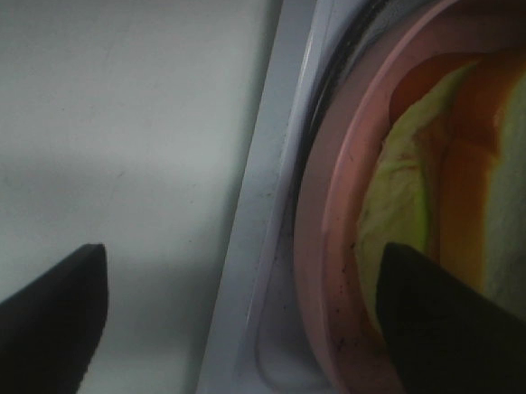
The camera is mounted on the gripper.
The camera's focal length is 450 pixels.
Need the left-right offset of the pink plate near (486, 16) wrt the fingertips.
0.119m right
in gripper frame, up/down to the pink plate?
0.059m up
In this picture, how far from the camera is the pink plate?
Approximately 0.220m
